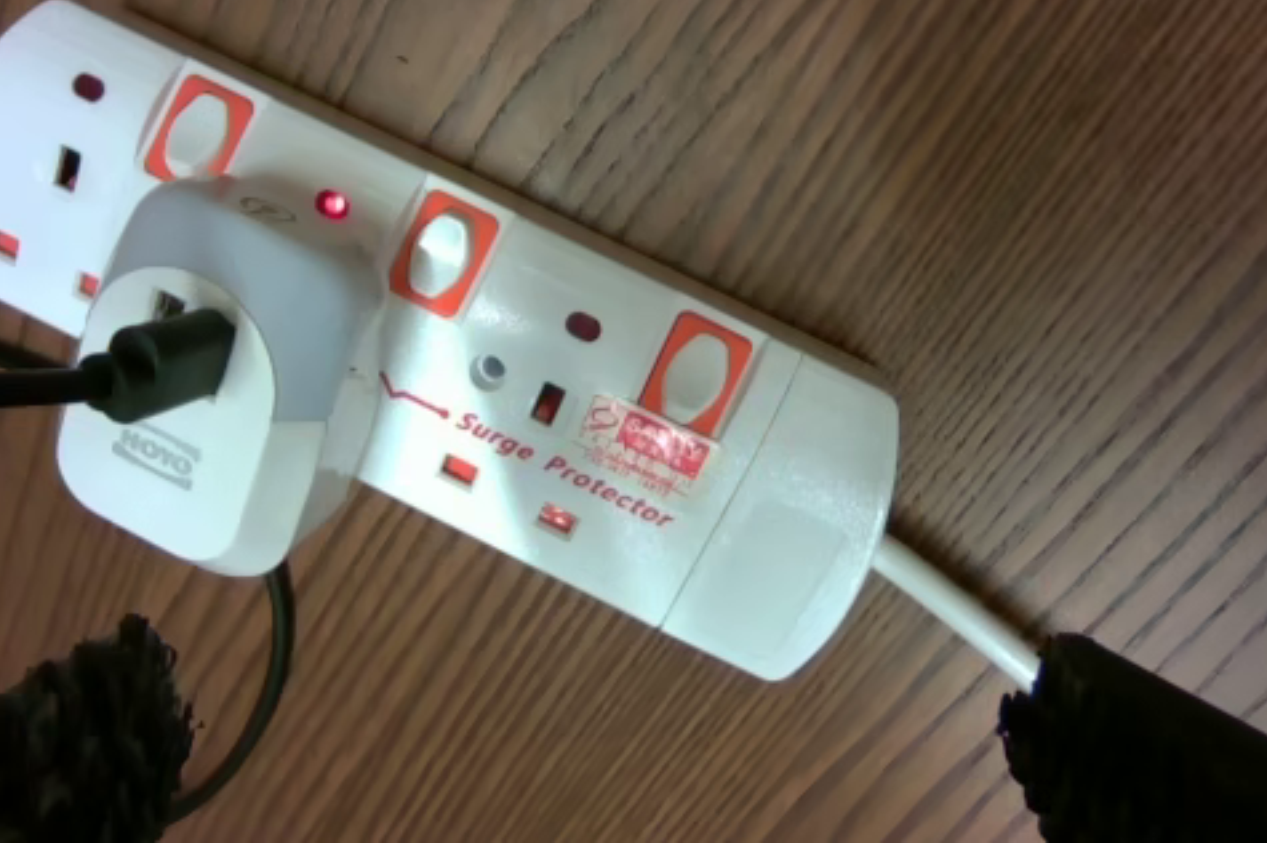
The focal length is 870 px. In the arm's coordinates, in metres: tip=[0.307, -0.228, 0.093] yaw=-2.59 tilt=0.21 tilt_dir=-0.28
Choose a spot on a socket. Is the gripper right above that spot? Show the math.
Socket: at (574, 390)
Where the gripper would land: (673, 432)
Error right in the picture ≈ -0.020 m
Error up in the picture ≈ 0.008 m
Picture right, in the arm's axes = (cos(yaw), sin(yaw)) = (cos(-2.59), sin(-2.59)) = (-0.852, -0.524)
Picture up, in the arm's axes = (-sin(yaw), cos(yaw)) = (0.524, -0.852)
Move = error right × picture right + error up × picture up = -0.020 × (-0.852, -0.524) + 0.008 × (0.524, -0.852) = (0.021, 0.004) m
New position = tip + move = (0.307, -0.228) + (0.021, 0.004) = (0.328, -0.224) m
Length of the move = √(0.021² + 0.004²) = 0.021 m
Lined up (within 0.02 m)? 0.021 ≥ 0.02, so no
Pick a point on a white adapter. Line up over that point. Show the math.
White adapter: at (212, 404)
Where the gripper would land: (673, 432)
Error right in the picture ≈ -0.076 m
Error up in the picture ≈ 0.013 m
Picture right, in the arm's axes = (cos(yaw), sin(yaw)) = (cos(-2.59), sin(-2.59)) = (-0.852, -0.524)
Picture up, in the arm's axes = (-sin(yaw), cos(yaw)) = (0.524, -0.852)
Move = error right × picture right + error up × picture up = -0.076 × (-0.852, -0.524) + 0.013 × (0.524, -0.852) = (0.072, 0.029) m
New position = tip + move = (0.307, -0.228) + (0.072, 0.029) = (0.379, -0.199) m
Length of the move = √(0.072² + 0.029²) = 0.078 m
Already lined up (within 0.02 m)? 0.078 ≥ 0.02, so no
